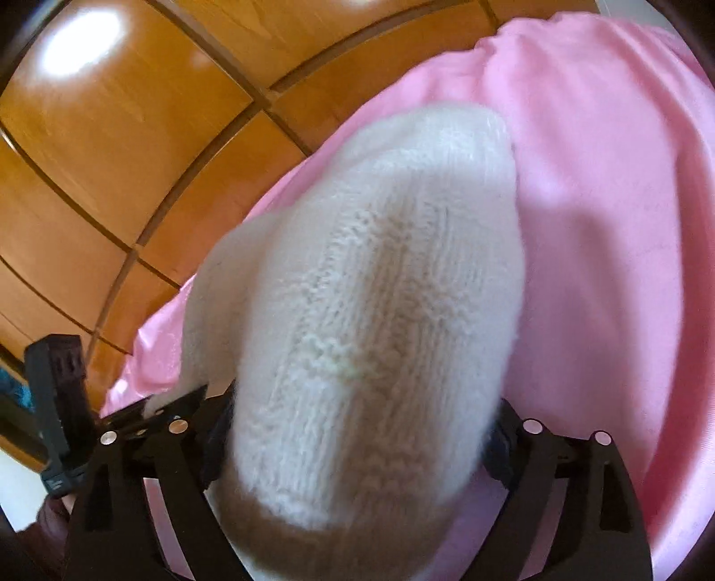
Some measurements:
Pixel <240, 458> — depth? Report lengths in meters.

0.071 m

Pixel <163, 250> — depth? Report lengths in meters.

0.434 m

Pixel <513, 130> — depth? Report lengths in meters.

0.182 m

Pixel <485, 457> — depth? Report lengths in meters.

0.081 m

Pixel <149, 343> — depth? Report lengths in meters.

0.463 m

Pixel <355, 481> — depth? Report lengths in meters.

0.062 m

